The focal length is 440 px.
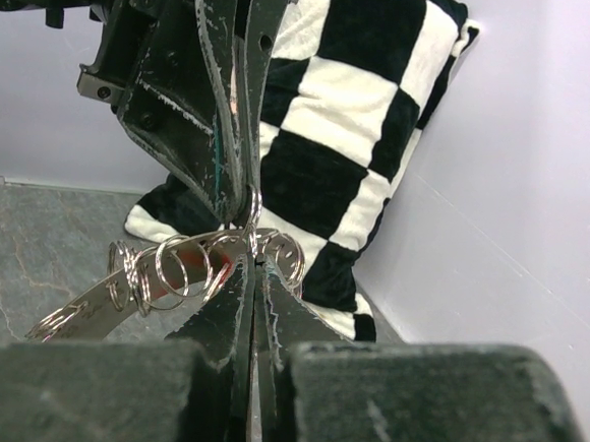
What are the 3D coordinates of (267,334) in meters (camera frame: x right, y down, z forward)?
(-0.005, 0.021, 0.082)

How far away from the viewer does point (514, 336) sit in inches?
28.36

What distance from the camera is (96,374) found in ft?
0.102

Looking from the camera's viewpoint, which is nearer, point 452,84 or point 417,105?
point 417,105

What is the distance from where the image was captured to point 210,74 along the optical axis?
0.167m

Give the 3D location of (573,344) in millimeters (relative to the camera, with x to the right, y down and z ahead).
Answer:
(398, 178, 664)

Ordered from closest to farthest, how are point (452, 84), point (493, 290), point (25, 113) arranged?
point (25, 113) < point (493, 290) < point (452, 84)

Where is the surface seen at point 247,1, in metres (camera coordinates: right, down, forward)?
(-0.020, -0.092, 0.181)

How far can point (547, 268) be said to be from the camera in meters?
0.693

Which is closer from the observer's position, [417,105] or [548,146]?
[548,146]

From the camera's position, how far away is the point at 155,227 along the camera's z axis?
2.299 feet

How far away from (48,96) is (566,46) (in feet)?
2.647

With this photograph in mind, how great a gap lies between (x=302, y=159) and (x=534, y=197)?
1.206 feet

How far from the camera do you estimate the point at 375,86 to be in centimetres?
70.2

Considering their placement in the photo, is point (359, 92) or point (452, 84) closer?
point (359, 92)

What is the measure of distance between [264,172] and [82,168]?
1.154ft

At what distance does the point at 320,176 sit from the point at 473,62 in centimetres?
36.6

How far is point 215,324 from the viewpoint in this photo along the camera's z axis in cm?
8.5

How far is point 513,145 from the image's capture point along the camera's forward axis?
741 millimetres

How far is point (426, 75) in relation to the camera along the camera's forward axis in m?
0.753

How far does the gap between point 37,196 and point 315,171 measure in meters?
0.432

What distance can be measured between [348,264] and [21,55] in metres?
0.603

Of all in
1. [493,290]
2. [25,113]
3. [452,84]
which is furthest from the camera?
[452,84]
